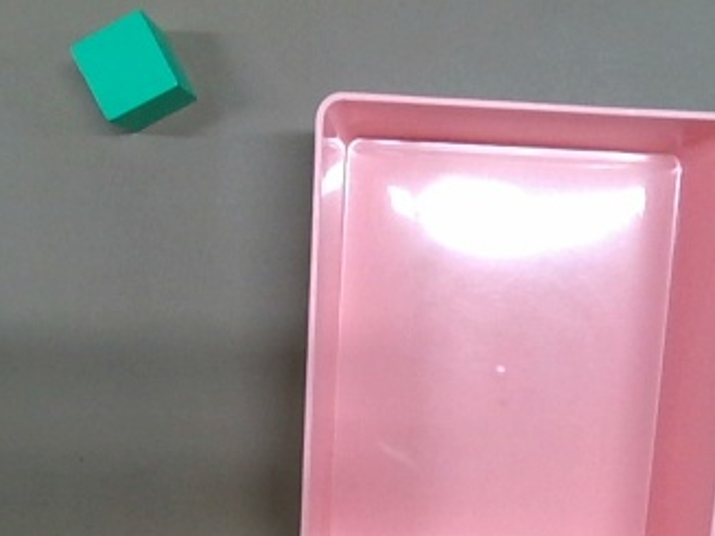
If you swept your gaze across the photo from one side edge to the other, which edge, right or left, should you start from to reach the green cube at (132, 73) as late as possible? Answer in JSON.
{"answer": "right"}
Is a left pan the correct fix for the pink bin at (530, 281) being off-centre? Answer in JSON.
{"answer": "no"}
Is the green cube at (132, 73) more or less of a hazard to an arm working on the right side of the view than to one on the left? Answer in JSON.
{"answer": "less"}
